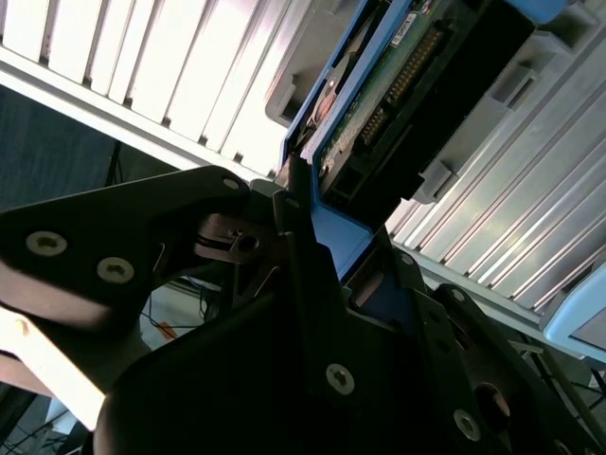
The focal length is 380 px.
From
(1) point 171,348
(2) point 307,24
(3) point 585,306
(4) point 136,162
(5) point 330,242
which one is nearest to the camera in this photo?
(1) point 171,348

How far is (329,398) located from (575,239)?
0.50 metres

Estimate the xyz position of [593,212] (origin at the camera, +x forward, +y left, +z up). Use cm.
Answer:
(42.7, -33.5, 1.4)

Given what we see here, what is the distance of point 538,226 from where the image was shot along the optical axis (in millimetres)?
436

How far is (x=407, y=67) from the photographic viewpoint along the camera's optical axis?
0.368ft

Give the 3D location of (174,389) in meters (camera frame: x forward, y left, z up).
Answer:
(0.058, 0.020, -0.025)

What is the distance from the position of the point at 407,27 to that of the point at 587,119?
1.173ft

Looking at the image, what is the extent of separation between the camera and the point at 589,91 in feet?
1.17

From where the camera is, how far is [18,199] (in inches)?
52.35

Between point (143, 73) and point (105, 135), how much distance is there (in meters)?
1.00

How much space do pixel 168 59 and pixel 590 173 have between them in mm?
451

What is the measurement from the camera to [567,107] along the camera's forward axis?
365 millimetres

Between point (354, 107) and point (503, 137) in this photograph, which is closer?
point (354, 107)

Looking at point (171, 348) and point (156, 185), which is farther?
point (156, 185)

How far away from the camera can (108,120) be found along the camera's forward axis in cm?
37.3

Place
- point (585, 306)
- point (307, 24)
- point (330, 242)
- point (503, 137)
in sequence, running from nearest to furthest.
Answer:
point (330, 242), point (307, 24), point (503, 137), point (585, 306)

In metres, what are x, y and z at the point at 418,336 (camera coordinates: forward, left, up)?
(0.087, -0.027, -0.026)

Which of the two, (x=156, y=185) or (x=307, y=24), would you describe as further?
(x=307, y=24)

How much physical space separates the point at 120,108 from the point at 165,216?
33.4cm

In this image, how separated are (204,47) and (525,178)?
1.169ft

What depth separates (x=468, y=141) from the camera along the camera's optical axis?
0.38 metres

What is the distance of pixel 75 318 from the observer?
0.07 m

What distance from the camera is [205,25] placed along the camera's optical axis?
1.083 ft
